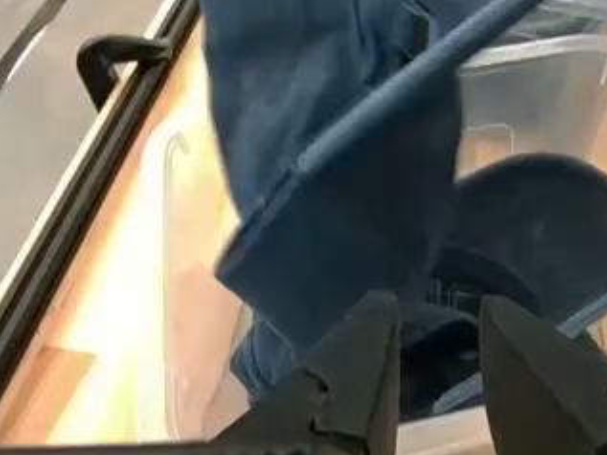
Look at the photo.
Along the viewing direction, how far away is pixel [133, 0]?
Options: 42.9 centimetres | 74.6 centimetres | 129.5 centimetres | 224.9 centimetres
224.9 centimetres
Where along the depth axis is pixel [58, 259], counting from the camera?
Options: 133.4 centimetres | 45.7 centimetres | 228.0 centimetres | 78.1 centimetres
45.7 centimetres
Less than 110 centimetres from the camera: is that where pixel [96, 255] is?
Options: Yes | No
Yes
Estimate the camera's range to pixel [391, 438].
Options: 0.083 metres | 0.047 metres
0.083 metres
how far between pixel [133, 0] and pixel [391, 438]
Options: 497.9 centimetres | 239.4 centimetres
239.4 centimetres
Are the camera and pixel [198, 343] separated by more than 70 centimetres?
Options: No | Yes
No
